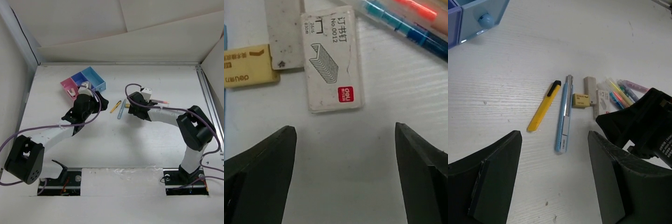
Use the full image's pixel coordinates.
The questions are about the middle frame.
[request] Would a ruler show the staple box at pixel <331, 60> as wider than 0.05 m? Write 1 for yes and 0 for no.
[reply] 0
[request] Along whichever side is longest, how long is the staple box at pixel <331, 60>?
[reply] 0.054 m
